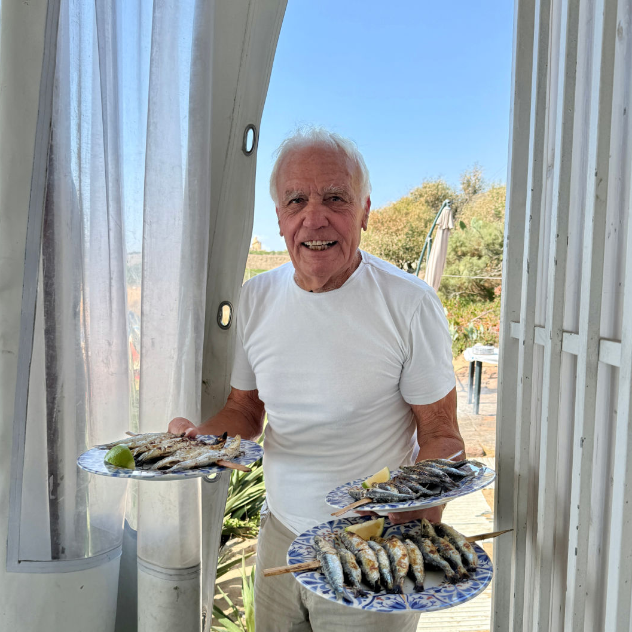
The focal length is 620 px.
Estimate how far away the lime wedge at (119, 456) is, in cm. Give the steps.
Edges: (104, 459), (134, 459)
Real size ~ 6.1 cm
Apparent size = 134 - 104 = 30 px
Depth = focal length * real size / apparent size = 620 * 6.1 / 30 = 126.1 cm
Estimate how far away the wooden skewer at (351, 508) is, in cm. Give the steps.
Edges: (332, 516), (370, 498)
Real size ~ 8.2 cm
Apparent size = sqrt((370 - 332)**2 + (516 - 498)**2) = 42 px
Depth = focal length * real size / apparent size = 620 * 8.2 / 42 = 121.0 cm
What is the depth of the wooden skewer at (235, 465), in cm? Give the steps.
Edges: (216, 461), (251, 470)
Real size ~ 7.3 cm
Apparent size = sqrt((251 - 216)**2 + (470 - 461)**2) = 36 px
Depth = focal length * real size / apparent size = 620 * 7.3 / 36 = 125.7 cm
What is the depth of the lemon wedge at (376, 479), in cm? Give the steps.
Edges: (363, 487), (389, 470)
Real size ~ 6.7 cm
Apparent size = sqrt((389 - 363)**2 + (487 - 470)**2) = 31 px
Depth = focal length * real size / apparent size = 620 * 6.7 / 31 = 134.0 cm
